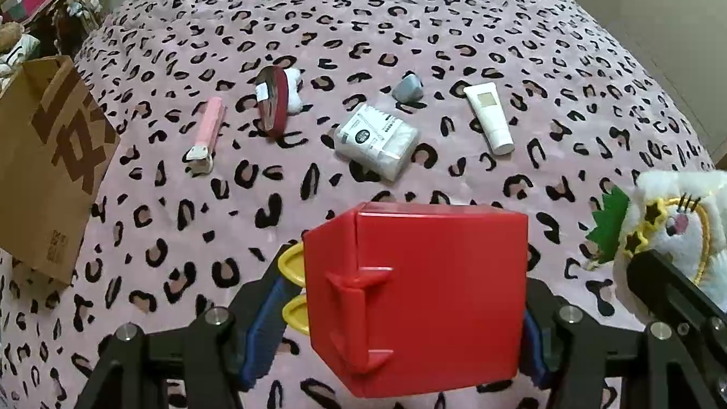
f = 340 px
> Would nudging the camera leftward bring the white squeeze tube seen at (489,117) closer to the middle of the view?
no
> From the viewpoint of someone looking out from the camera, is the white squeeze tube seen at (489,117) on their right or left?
right
